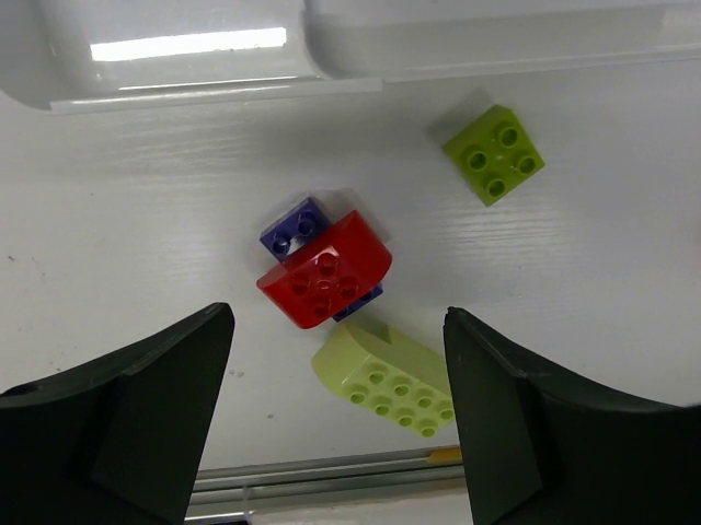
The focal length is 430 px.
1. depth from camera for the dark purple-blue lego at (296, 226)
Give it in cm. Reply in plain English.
The dark purple-blue lego at (296, 226) has a depth from the camera of 20.5 centimeters.
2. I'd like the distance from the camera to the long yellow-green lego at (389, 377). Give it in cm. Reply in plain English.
In camera coordinates, the long yellow-green lego at (389, 377) has a depth of 21.8 centimeters.
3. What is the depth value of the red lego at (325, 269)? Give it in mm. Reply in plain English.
The red lego at (325, 269) appears at a camera distance of 200 millimeters.
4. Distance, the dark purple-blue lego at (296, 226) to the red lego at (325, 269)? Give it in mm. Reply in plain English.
The dark purple-blue lego at (296, 226) and the red lego at (325, 269) sit about 25 millimeters from each other.
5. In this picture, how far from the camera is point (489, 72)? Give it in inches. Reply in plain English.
From the viewpoint of this photo, point (489, 72) is 7.4 inches away.
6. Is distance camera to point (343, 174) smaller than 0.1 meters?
no
